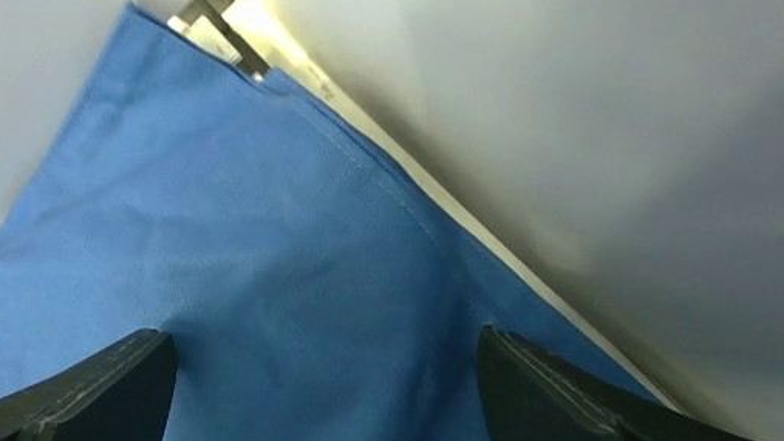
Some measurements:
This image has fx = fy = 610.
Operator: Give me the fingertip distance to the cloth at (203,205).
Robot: 1.9 inches.
